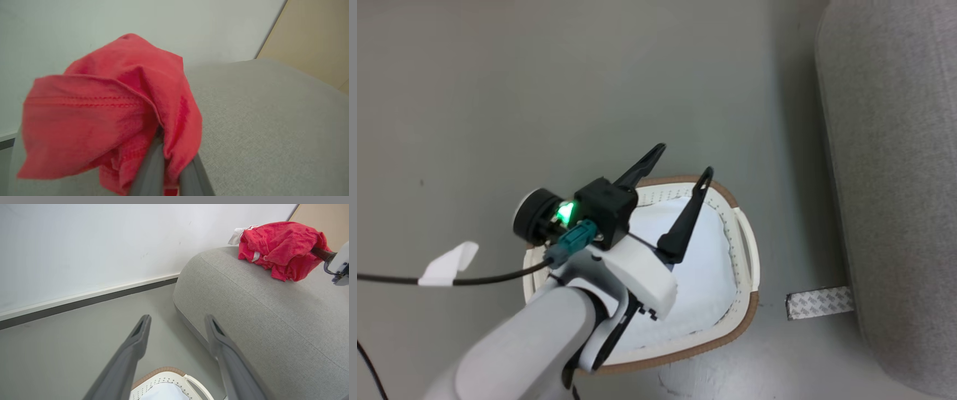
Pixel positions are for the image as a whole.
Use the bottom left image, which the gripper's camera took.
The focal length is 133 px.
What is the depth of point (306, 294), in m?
0.360
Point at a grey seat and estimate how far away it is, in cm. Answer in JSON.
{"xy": [259, 313], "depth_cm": 33.5}
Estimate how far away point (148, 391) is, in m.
0.374
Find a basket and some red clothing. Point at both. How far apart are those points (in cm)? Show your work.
Basket: at (169, 378), depth ≈ 36.1 cm
Red clothing: at (278, 244), depth ≈ 33.9 cm
Gap across the image ≈ 46.0 cm
Depth gap = 36.1 - 33.9 = 2.2 cm
Total distance = sqrt(gap across the image^2 + depth gap^2) = sqrt(46.0^2 + 2.2^2) = 46.1 cm
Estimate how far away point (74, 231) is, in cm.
38.8
